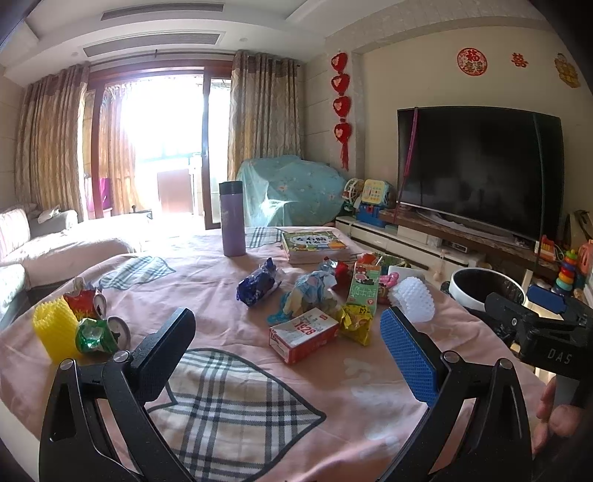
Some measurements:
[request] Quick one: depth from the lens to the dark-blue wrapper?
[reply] It's roughly 36.2 cm from the lens.
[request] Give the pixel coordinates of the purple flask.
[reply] [232, 219]
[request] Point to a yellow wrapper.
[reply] [356, 322]
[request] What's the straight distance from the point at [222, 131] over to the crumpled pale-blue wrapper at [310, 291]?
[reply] Roughly 248.3 cm.
